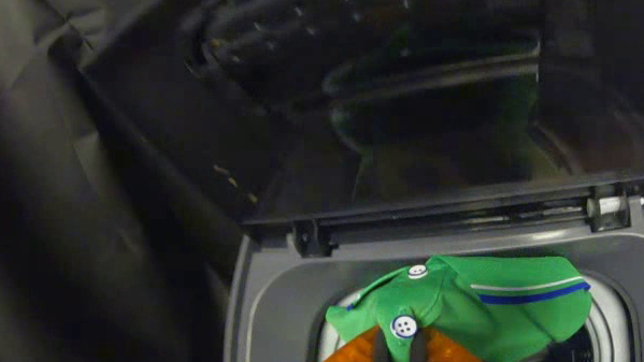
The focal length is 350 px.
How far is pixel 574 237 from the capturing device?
17.2cm

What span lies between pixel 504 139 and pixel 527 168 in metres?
0.029

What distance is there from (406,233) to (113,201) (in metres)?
0.568

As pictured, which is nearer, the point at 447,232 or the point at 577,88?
the point at 577,88

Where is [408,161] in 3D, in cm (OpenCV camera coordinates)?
(5.1, -1.3, 20.4)

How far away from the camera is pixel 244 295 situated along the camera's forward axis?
1.007 ft

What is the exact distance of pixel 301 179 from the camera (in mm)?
247

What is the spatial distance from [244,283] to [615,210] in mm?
315

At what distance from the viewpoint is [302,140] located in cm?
21.6

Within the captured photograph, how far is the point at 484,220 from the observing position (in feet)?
0.714

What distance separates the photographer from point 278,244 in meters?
0.323

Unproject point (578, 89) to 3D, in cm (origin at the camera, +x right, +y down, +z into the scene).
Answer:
(12.3, -5.4, 13.0)

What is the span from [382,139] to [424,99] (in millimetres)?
40

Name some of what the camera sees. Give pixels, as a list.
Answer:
- green garment (492, 310)
- white button (403, 326)

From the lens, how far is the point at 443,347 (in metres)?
0.104

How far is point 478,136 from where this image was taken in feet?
0.572
